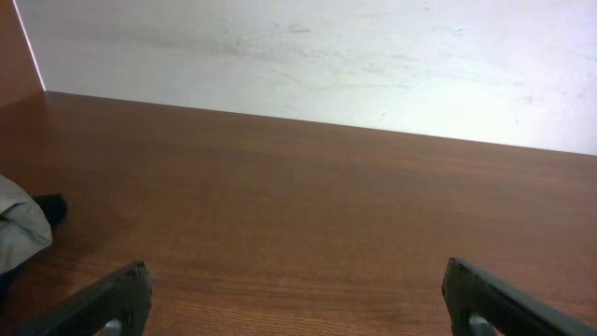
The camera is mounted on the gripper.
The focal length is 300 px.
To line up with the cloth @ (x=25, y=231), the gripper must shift left.
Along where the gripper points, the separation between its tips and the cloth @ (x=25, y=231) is 132 mm.
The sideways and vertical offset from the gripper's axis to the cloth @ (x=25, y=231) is 231 mm to the left and 87 mm down.
